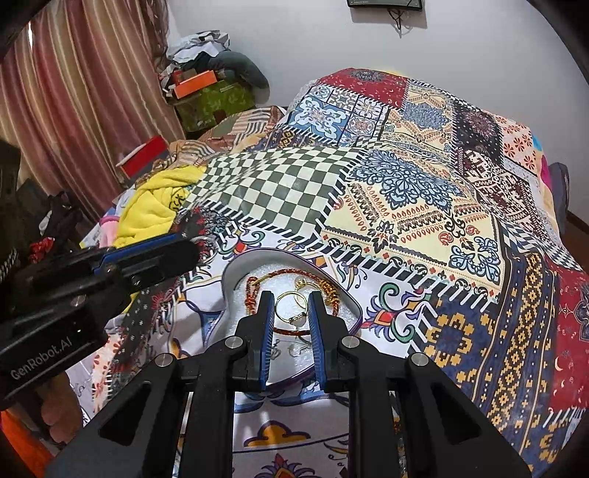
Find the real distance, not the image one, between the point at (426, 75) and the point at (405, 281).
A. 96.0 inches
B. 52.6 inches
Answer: B
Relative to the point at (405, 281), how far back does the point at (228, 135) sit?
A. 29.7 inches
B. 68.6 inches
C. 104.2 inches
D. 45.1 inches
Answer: A
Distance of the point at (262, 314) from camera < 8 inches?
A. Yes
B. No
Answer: A
